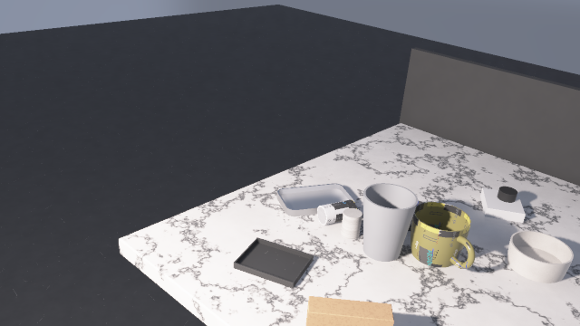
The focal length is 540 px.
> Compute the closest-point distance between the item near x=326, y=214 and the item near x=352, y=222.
1.4cm
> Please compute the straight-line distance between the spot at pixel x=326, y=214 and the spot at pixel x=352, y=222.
5.0cm
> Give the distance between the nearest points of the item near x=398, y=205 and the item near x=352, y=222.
1.4cm
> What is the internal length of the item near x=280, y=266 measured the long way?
9.2cm
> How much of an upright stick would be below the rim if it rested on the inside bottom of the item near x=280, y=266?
0.8cm
